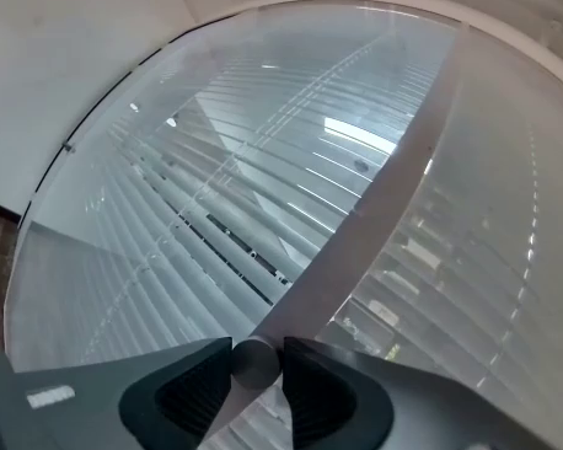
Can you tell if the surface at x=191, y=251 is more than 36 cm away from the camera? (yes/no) No
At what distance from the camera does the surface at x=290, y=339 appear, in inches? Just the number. 3.4
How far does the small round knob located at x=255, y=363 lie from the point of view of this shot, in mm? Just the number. 87
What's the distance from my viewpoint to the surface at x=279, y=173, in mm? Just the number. 187
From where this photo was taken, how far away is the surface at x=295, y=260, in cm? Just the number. 14.8
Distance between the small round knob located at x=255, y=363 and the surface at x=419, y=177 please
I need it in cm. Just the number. 17.5
